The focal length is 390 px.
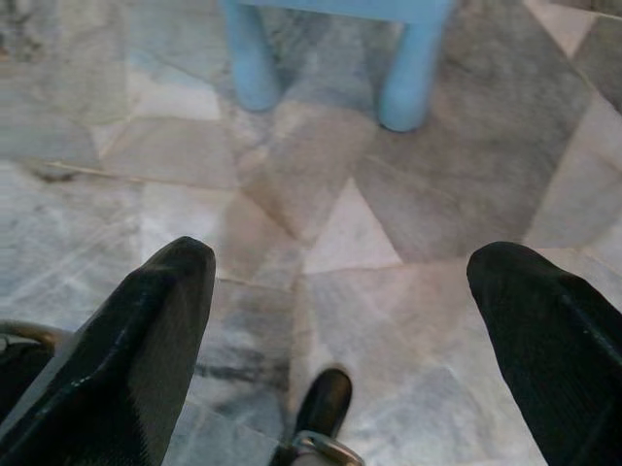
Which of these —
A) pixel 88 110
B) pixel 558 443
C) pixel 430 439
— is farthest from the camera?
pixel 88 110

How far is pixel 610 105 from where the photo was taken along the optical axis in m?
0.715

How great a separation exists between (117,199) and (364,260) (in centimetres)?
45.8

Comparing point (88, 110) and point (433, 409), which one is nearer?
point (433, 409)

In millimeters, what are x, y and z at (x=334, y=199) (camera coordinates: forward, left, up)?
(693, -43, 54)

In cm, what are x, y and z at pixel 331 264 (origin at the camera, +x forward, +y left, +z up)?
(67.3, -3.7, -5.8)

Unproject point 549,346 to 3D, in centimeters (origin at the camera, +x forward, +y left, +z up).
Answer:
(7.1, -4.3, -2.1)

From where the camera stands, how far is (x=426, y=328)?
647 millimetres

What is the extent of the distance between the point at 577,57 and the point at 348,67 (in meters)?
0.437

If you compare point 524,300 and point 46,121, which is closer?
point 524,300

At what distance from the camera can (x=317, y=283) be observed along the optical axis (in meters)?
0.668

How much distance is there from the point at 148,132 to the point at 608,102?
0.852m

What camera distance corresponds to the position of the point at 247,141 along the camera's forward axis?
72.2 cm

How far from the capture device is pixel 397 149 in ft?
2.309

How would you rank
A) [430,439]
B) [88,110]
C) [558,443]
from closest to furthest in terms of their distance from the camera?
[558,443], [430,439], [88,110]

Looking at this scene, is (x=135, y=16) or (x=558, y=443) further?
(x=135, y=16)

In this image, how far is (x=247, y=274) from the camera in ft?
2.217

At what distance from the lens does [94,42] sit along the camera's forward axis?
806 mm

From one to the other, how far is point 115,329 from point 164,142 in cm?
73.8

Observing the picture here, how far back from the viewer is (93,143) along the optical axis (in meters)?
0.751

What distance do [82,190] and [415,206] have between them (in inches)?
23.78

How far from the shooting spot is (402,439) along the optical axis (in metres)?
0.619

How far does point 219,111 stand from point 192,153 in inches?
3.76
